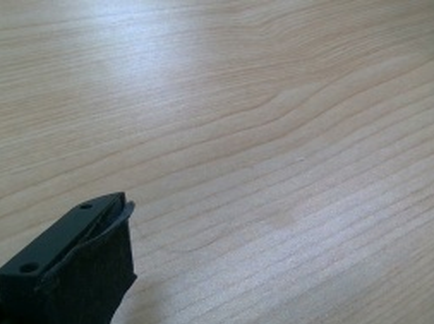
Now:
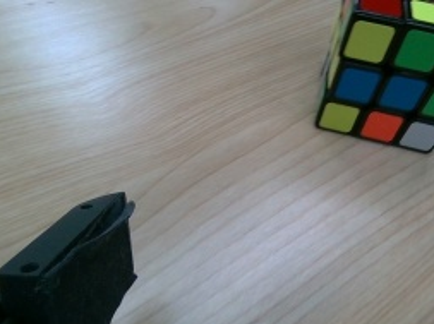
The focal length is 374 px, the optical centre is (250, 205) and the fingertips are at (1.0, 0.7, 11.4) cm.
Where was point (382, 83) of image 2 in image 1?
out of view
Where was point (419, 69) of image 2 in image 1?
out of view
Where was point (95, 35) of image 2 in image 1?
out of view
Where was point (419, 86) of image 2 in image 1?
out of view
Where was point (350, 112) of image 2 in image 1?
out of view
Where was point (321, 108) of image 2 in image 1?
out of view
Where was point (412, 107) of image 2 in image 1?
out of view
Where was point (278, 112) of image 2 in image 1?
[415, 50]
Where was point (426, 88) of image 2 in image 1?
out of view
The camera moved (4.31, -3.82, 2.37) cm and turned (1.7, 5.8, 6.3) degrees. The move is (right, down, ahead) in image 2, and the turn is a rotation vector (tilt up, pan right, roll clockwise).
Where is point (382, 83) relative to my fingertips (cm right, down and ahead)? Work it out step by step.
Same point in image 1: out of view, so can't triangulate
Depth ≈ 14.7 cm
Right of the camera = (x - centre x) × depth / focal length = (382 - 250) × 14.7 / 374 = 5.2 cm
Down from the camera = (y - centre y) × depth / focal length = (83 - 205) × 14.7 / 374 = -4.8 cm
From the fingertips = (right, down, depth) - fingertips = (5.2, -4.8, 14.7) - (1.0, 0.7, 11.4) = (4.2, -5.5, 3.3) cm
Is that point where the fingertips would close? no
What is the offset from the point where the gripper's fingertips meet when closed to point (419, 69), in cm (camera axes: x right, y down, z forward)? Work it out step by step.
Same point in image 1: out of view, so can't triangulate
Depth ≈ 14.0 cm
Right of the camera = (x - centre x) × depth / focal length = (419 - 250) × 14.0 / 374 = 6.3 cm
Down from the camera = (y - centre y) × depth / focal length = (69 - 205) × 14.0 / 374 = -5.1 cm
From the fingertips = (right, down, depth) - fingertips = (6.3, -5.1, 14.0) - (1.0, 0.7, 11.4) = (5.3, -5.8, 2.6) cm
Is that point where the fingertips would close? no
